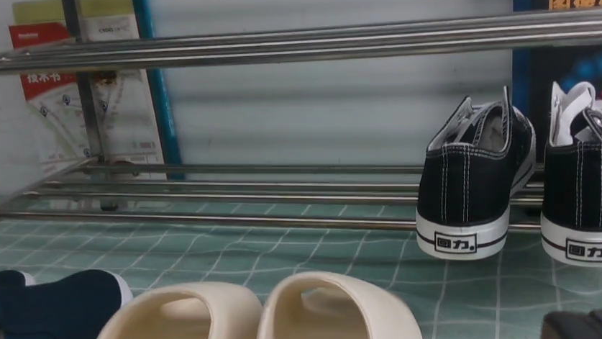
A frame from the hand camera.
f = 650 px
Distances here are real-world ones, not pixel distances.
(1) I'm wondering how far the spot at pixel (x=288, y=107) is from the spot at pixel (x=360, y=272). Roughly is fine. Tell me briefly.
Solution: roughly 34 cm
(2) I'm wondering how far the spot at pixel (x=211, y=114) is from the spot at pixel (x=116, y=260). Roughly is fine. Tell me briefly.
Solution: roughly 28 cm
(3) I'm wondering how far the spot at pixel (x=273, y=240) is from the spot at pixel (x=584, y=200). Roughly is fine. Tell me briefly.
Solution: roughly 32 cm
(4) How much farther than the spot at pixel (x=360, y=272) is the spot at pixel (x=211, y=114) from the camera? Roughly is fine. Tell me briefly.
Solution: That's about 32 cm.
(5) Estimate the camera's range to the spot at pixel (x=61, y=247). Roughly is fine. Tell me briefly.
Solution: I'd say 73 cm.
